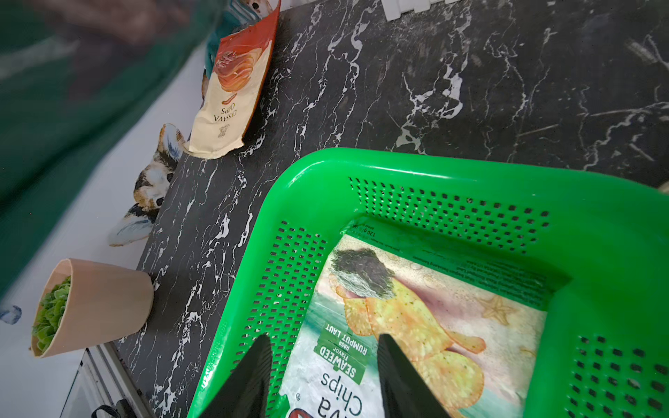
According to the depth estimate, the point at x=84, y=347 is 14.7 inches from the camera.
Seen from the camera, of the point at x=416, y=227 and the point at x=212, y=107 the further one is the point at x=212, y=107.
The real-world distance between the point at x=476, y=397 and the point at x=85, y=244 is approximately 27.7 inches.
